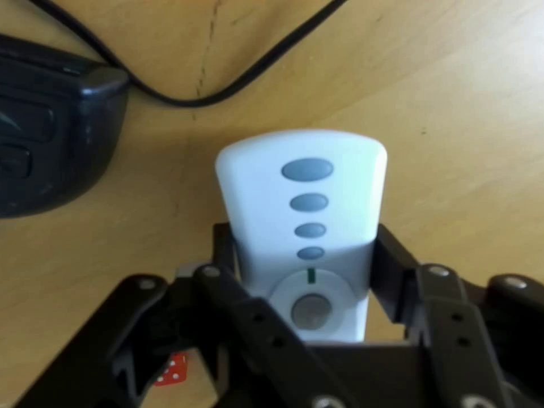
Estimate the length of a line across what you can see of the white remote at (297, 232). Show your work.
Actual span ~ 5.3 cm
Edge pixels: (230, 224), (373, 242)
Apparent span = sqrt((373 - 230)**2 + (242 - 224)**2) = 144 px
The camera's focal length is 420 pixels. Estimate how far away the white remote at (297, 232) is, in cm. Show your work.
Distance = focal length * actual span / apparent span = 420 * 5.3 / 144 = 15.5 cm
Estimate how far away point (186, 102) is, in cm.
17.3
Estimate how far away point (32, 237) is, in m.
0.190
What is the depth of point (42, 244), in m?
0.192
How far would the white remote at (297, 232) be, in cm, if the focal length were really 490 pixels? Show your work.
Distance = focal length * actual span / apparent span = 490 * 5.3 / 144 = 18.0 cm
